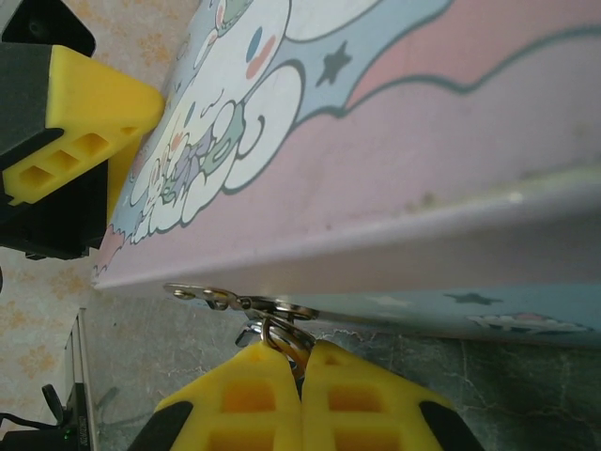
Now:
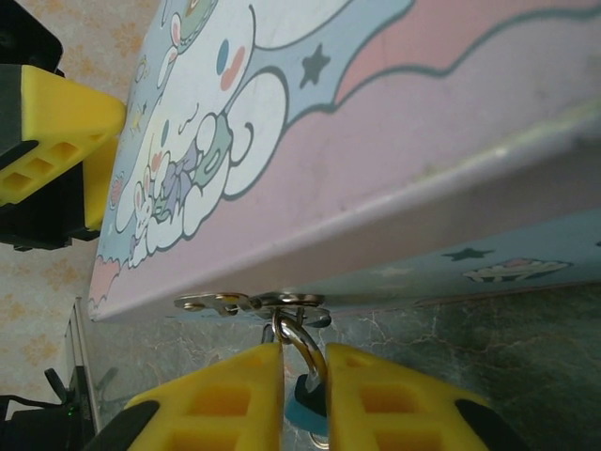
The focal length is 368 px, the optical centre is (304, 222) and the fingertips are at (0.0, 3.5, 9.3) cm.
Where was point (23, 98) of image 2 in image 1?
[50, 81]
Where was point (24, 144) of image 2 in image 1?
[48, 132]
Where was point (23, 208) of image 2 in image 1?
[39, 209]
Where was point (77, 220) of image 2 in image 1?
[96, 228]
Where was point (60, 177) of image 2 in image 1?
[84, 174]
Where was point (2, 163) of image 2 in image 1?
[20, 154]
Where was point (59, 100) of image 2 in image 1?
[92, 84]
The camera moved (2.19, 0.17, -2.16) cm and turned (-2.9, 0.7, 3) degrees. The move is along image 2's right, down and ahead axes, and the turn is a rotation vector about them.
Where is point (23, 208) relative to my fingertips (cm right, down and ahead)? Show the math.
Match in image 1: (39, 209)
Lens distortion: small, but the parallax is too slight for a reliable depth
Depth by eye ≈ 18.9 cm
Right of the camera ≈ -14.6 cm
Down from the camera ≈ -0.7 cm
Offset = (right, down, depth) - fingertips = (-14.6, -0.7, 18.9) - (0.0, 3.5, 9.3) = (-14.6, -4.2, 9.6) cm
Is that point where the fingertips would close? no
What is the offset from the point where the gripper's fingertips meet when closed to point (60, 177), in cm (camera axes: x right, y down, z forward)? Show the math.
Match in image 1: (84, 174)
Lens distortion: small
With the camera's turn undone = (84, 174) rotated by (2.9, -0.7, -3) degrees = (74, 166)
Parallax in x = 74 - 60 = 14 px
Pixels from centre = 74 - 304 = -230 px
Depth = (focal length × move right - pixels from centre × move ahead) / parallax = (368 × 2.19 - (-230) × (-2.16)) / 14 = (805.92 - 496.8) / 14 = 309.12 / 14 = 22.1 cm
Right of the camera ≈ -14.8 cm
Down from the camera ≈ -2.8 cm
Offset = (right, down, depth) - fingertips = (-14.8, -2.8, 22.1) - (0.0, 3.5, 9.3) = (-14.8, -6.3, 12.8) cm
Is that point where the fingertips would close? no
